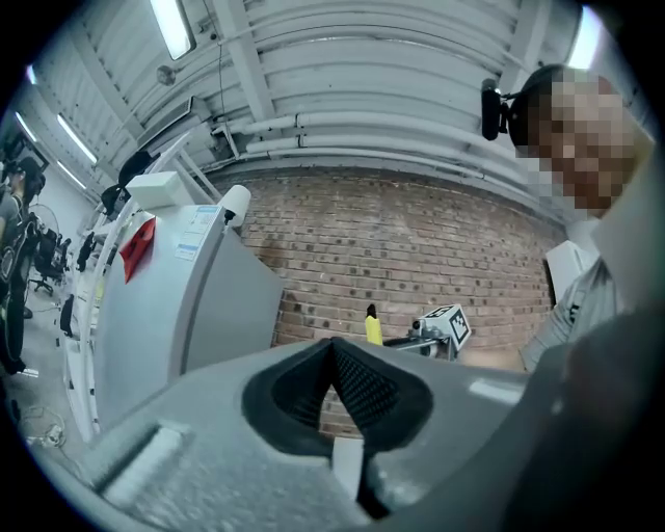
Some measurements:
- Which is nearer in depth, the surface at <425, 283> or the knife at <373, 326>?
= knife at <373, 326>
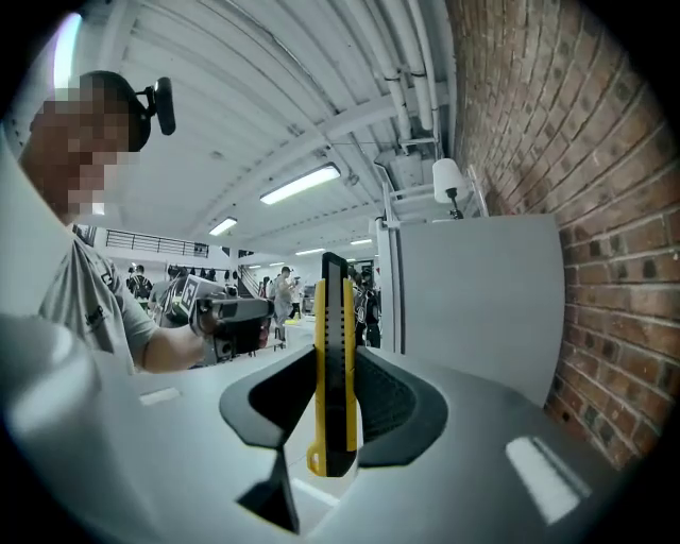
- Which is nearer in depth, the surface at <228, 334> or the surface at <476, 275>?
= surface at <228, 334>
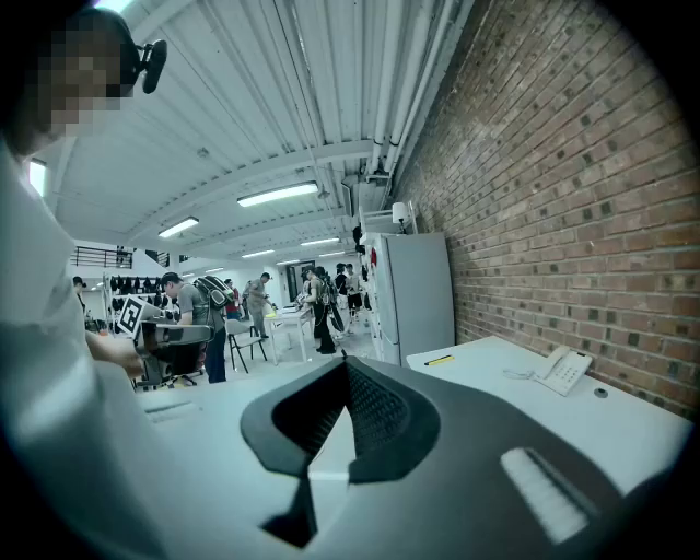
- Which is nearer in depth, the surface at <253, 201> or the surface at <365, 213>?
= surface at <365, 213>
